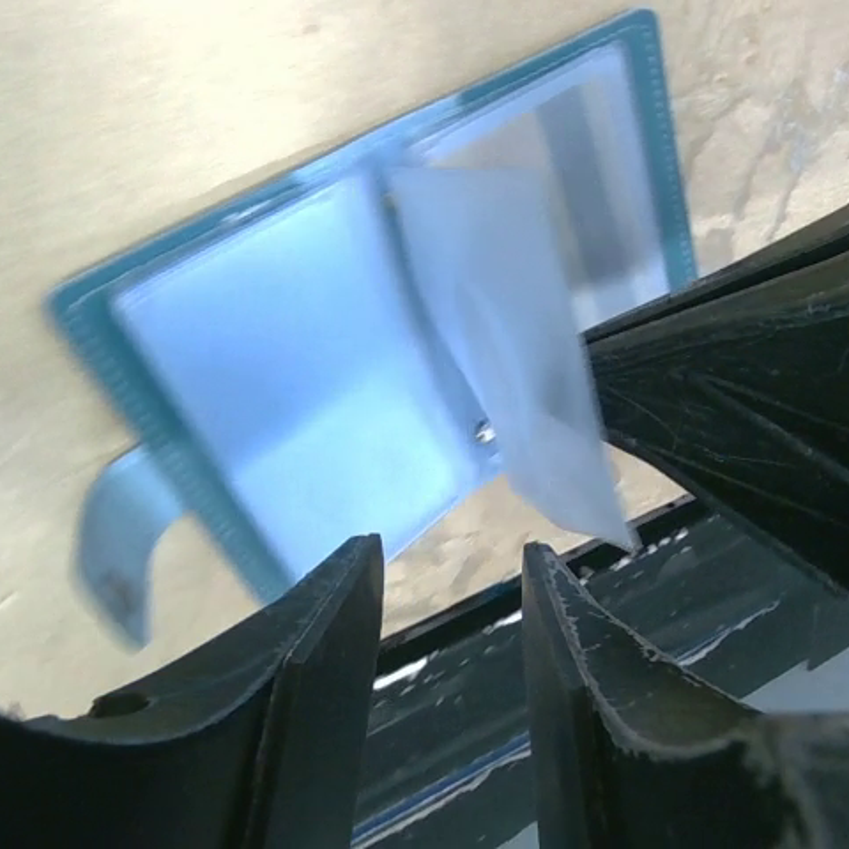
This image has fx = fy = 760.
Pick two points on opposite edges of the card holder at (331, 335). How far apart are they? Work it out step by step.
Physical span ≈ 16.7 cm
Opposite edges: (103, 385), (692, 266)
Span in the image = √((692 - 103)² + (385 - 266)²) = 601 px
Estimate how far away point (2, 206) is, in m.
0.15
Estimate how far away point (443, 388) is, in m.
0.20
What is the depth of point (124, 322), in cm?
16.3
